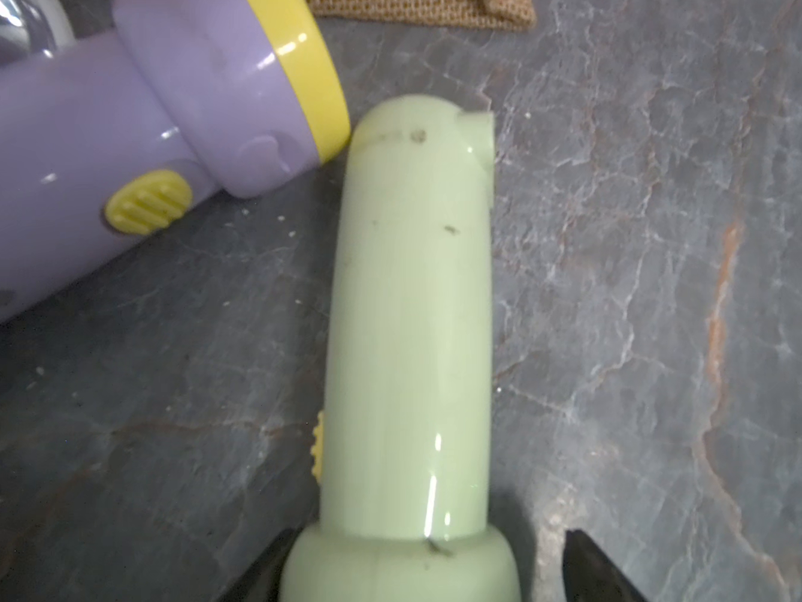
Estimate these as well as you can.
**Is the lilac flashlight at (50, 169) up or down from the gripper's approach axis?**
Go up.

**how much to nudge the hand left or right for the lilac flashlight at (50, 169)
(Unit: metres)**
Looks like 0.071 m left.

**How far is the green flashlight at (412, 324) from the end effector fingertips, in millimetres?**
Around 52 mm to the green flashlight at (412, 324).

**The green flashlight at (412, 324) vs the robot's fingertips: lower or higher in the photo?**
In the photo, the green flashlight at (412, 324) appears higher than the robot's fingertips.

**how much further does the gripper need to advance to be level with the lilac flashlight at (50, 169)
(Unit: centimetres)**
About 1.5 cm along the axis.

